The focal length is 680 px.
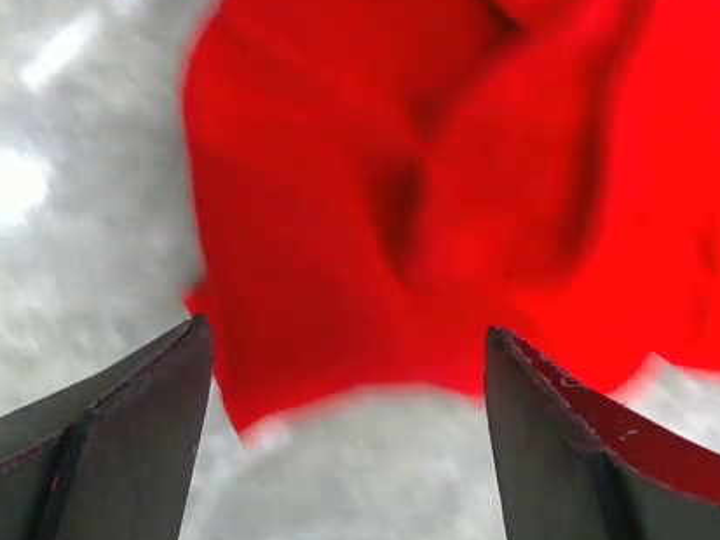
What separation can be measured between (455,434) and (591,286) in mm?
82

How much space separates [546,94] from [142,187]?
0.117 meters

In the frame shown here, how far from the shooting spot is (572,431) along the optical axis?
0.292 feet

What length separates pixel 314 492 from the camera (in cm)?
25.6

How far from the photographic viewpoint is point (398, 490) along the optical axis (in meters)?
0.269

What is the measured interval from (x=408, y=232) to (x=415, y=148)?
0.94 inches

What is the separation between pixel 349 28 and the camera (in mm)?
179

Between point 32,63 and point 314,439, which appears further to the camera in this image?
point 314,439

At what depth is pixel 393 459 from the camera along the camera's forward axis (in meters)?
0.261

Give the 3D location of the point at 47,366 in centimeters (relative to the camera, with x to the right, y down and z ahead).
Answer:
(-9.2, 2.9, 20.4)

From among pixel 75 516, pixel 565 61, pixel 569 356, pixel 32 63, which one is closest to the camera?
pixel 75 516

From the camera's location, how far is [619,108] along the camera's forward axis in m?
0.195

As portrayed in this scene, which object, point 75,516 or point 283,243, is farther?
point 283,243

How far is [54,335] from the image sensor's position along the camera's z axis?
20.0cm

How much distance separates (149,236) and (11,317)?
0.045m

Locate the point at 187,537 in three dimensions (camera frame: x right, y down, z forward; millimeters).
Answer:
(-62, 97, 248)

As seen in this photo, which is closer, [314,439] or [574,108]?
[574,108]

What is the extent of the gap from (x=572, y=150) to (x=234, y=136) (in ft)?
0.328

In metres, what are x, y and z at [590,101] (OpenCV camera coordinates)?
(0.067, -0.049, 0.197)

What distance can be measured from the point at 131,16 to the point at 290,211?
0.207 ft

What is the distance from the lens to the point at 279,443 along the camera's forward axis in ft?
0.794

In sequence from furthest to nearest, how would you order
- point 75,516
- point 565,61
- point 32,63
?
1. point 565,61
2. point 32,63
3. point 75,516

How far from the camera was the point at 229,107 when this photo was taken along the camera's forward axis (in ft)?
0.586
